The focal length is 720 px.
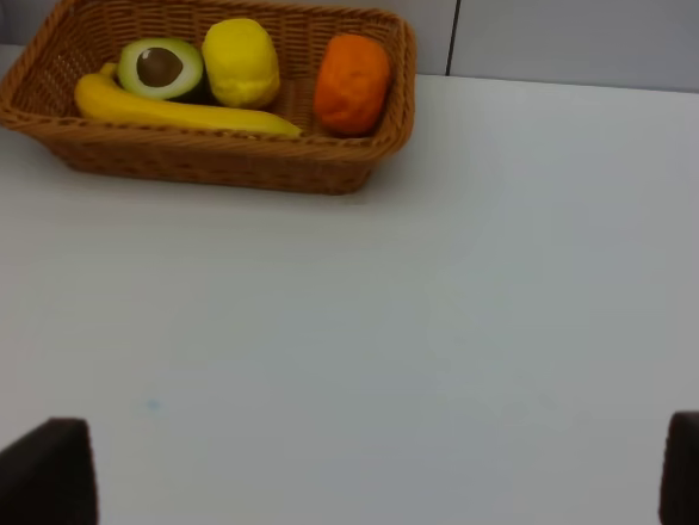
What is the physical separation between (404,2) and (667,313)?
0.34m

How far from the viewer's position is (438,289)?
0.50m

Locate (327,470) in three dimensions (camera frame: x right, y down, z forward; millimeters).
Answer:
(-12, 116, 401)

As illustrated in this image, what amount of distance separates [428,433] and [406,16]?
0.39m

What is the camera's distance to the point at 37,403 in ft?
1.40

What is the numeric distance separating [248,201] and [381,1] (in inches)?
8.78

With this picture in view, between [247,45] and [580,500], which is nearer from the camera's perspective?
[580,500]

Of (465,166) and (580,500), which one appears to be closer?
(580,500)

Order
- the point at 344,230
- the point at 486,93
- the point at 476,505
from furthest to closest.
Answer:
the point at 486,93 → the point at 344,230 → the point at 476,505

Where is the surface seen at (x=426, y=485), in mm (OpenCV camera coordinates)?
(42, 123, 397)

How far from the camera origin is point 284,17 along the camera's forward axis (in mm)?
616

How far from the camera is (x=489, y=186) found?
57.4 centimetres

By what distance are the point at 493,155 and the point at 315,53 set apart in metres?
0.18

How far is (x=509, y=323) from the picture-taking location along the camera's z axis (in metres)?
0.48

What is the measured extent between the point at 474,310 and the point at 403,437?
0.11 m

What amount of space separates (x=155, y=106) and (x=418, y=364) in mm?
275

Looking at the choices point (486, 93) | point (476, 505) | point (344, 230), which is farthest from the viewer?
point (486, 93)

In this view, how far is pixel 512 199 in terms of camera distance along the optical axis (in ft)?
1.85

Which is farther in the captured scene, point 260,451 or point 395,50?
point 395,50

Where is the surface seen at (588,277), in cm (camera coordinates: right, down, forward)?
(16.9, 1.1, 50.9)

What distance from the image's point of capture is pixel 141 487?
392mm

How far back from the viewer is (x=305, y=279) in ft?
1.64

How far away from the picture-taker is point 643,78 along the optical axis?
2.190ft
